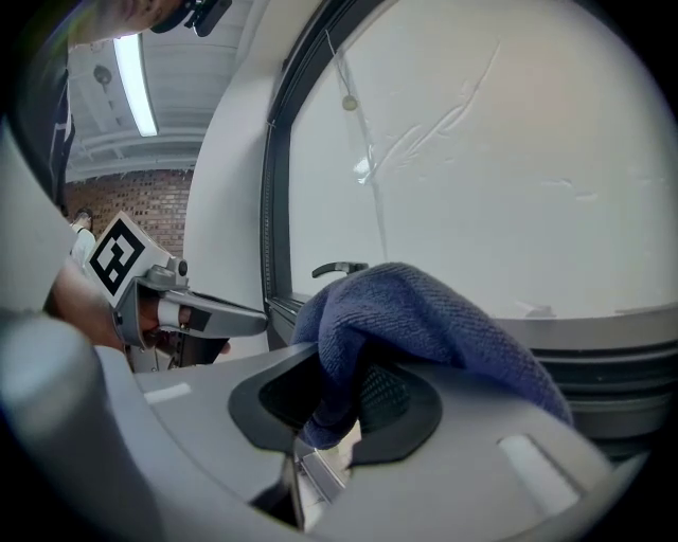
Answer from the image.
Looking at this photo, is the spot at pixel (x=281, y=159) or the spot at pixel (x=194, y=323) farther from where the picture was taken? -> The spot at pixel (x=281, y=159)
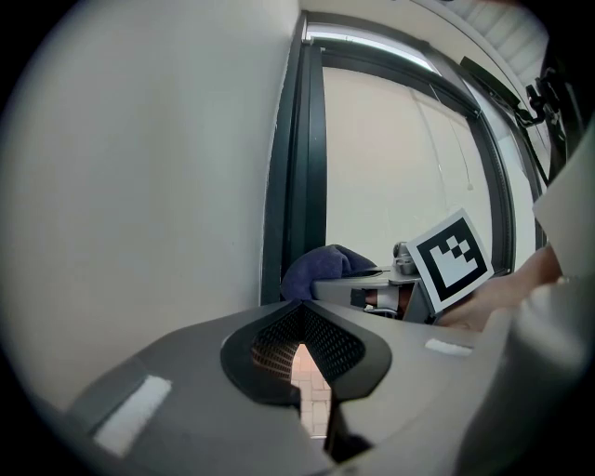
Looking at this photo, is the spot at pixel (x=392, y=127) or the spot at pixel (x=310, y=155) farther from where the picture was taken? -> The spot at pixel (x=392, y=127)
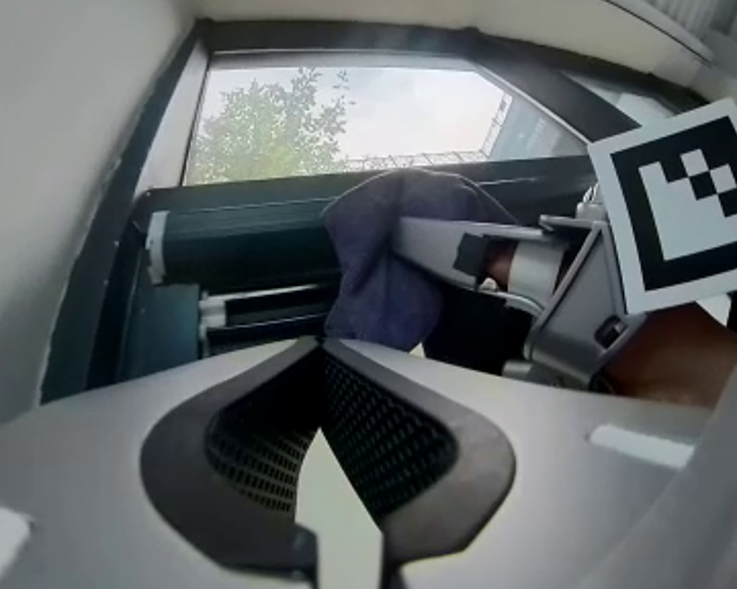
Looking at this photo, is the spot at pixel (x=369, y=279) or the spot at pixel (x=209, y=23) farther from where the picture was taken? -> The spot at pixel (x=209, y=23)
